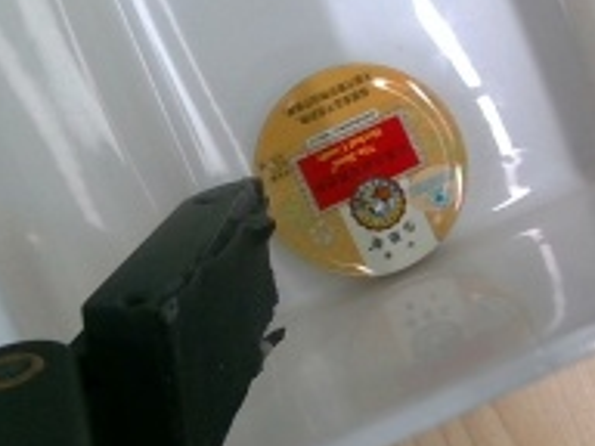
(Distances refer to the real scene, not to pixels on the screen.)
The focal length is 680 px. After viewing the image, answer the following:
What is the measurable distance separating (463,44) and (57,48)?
141 millimetres

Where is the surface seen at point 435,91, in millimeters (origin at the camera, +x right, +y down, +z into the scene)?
(50, -48, 240)

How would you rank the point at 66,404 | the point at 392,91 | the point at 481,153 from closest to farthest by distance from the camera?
the point at 66,404, the point at 392,91, the point at 481,153

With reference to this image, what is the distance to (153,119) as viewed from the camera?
25.0cm

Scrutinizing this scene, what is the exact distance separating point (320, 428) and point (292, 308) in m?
0.11

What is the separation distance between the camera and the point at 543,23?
0.766 feet

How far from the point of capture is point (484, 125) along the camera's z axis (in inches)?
9.41

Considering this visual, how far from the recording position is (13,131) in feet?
0.78

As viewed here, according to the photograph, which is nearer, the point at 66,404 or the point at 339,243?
the point at 66,404

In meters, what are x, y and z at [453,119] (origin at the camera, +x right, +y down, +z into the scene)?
(0.053, -0.035, 0.222)

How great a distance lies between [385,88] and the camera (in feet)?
0.72

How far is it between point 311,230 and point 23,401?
168mm

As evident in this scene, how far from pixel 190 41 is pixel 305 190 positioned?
6.8cm

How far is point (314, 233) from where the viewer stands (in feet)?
0.76

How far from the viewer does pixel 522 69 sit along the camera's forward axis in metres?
0.24

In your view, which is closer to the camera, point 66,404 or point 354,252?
point 66,404

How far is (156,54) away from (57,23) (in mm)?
34

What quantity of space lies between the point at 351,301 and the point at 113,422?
162 mm

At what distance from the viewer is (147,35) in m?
0.25

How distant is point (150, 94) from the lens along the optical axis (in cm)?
24.9

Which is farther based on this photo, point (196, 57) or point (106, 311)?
point (196, 57)

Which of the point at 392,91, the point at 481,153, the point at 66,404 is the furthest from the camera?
the point at 481,153

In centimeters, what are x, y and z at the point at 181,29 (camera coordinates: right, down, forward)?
(-3.9, -6.8, 24.6)
